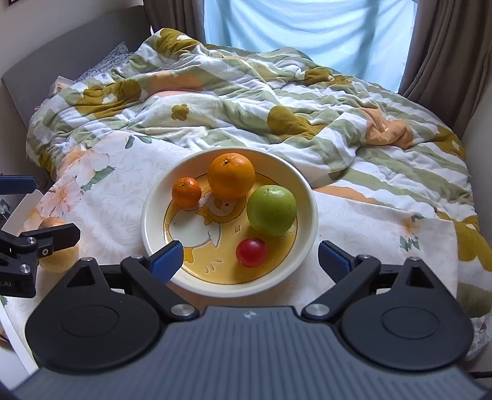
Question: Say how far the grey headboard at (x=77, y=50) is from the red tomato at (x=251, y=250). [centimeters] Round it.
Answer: about 141 cm

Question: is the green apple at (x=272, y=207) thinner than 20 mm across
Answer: no

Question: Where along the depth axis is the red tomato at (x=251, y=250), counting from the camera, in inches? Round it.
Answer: about 9 in

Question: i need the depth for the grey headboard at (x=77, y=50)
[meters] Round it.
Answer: about 0.83 m

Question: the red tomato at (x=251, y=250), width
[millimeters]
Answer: about 31 mm

